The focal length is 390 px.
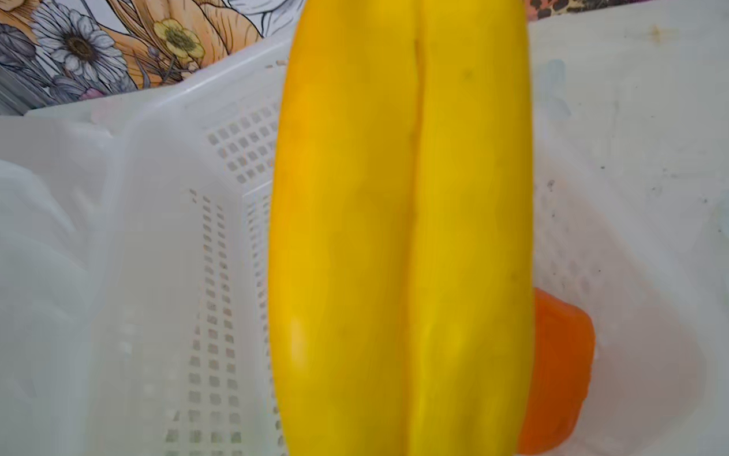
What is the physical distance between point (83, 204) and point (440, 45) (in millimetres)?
302

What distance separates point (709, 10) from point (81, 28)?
0.765 meters

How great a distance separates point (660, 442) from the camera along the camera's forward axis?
11.4 cm

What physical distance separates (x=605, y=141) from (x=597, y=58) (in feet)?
0.328

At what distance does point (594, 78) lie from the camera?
326mm

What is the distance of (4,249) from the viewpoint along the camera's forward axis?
0.821ft

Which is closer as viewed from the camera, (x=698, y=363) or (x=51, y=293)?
(x=698, y=363)

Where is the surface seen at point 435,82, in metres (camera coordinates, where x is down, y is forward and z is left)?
(-0.023, 0.065, -0.012)

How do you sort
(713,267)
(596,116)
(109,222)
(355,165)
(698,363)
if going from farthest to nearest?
1. (596,116)
2. (109,222)
3. (713,267)
4. (698,363)
5. (355,165)

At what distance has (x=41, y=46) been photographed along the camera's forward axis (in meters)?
0.628

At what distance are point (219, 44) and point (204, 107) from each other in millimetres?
259

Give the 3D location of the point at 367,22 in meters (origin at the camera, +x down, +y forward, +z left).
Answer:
(-0.034, 0.067, -0.001)

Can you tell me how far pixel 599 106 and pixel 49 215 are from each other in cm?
41.2

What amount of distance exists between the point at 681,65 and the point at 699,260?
0.594ft

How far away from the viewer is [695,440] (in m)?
0.110

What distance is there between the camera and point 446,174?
0.205 ft

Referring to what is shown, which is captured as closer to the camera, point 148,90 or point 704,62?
point 704,62

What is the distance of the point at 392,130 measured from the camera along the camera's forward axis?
6.4 centimetres

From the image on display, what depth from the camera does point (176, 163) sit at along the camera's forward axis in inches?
13.79

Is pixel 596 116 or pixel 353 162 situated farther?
pixel 596 116

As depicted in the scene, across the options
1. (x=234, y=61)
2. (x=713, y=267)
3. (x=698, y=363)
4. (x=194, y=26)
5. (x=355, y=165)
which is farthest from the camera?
(x=194, y=26)

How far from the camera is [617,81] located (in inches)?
12.40

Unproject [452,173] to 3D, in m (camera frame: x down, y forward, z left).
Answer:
(-0.008, 0.062, -0.015)
